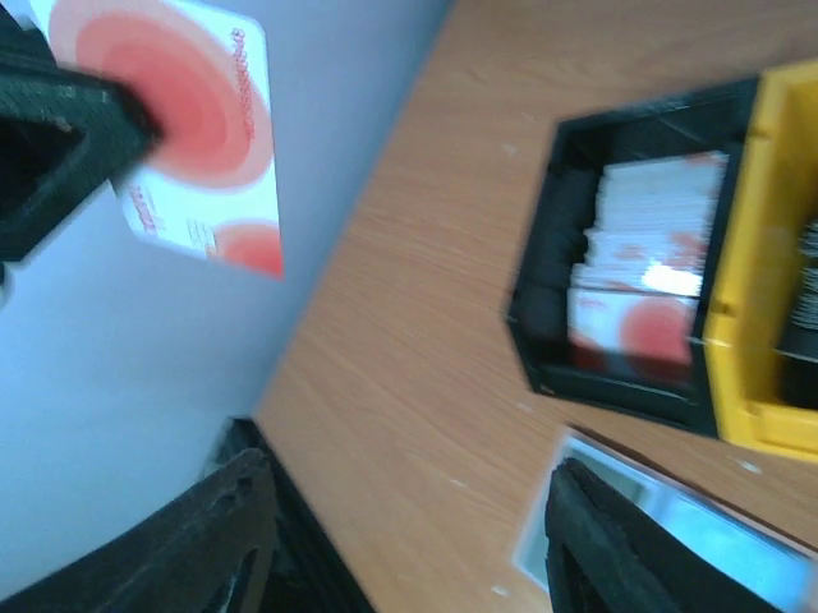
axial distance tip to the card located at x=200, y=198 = 70 millimetres.
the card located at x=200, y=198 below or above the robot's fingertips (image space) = Above.
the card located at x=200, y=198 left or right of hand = Left.
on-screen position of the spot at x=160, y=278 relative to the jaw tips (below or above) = Above.
